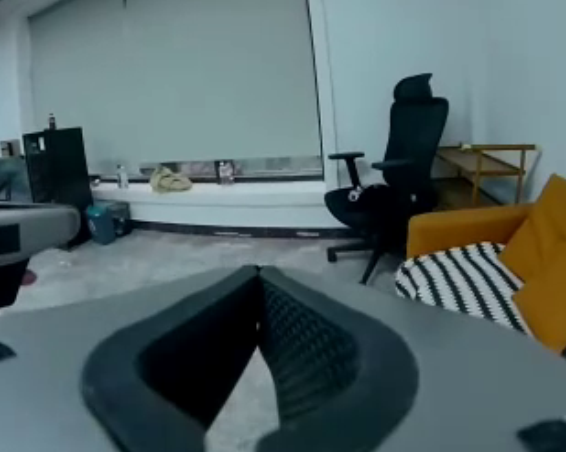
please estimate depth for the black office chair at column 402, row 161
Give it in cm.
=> I'd say 126.2 centimetres.
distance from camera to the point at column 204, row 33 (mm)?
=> The camera is 1787 millimetres from the point at column 204, row 33.
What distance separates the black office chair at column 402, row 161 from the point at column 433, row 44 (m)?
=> Estimated: 0.956 metres.
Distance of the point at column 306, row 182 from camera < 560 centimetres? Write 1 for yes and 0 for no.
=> 1
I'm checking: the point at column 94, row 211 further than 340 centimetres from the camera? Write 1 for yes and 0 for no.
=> 0
